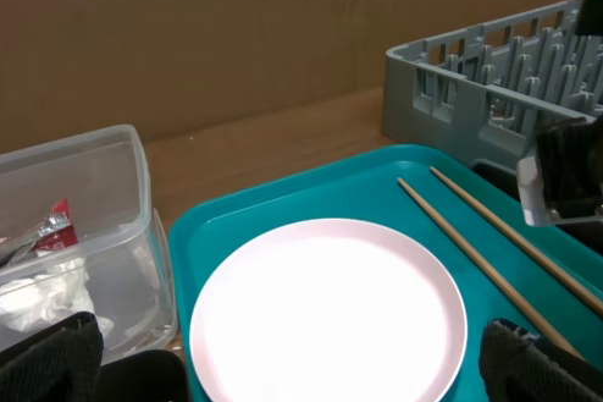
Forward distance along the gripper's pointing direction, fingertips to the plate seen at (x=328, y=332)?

135 mm

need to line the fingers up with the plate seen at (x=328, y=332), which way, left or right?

Right

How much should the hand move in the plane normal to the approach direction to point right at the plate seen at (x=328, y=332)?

Right by 26 mm / down by 137 mm

